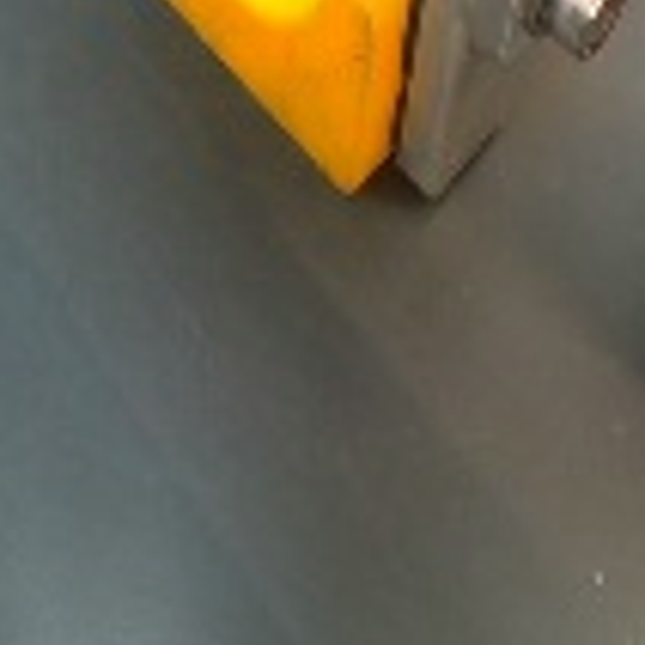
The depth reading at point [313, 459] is 0.12 m.
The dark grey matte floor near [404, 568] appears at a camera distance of 0.12 m.
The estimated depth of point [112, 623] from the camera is 0.11 m.
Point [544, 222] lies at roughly 0.14 m from the camera.
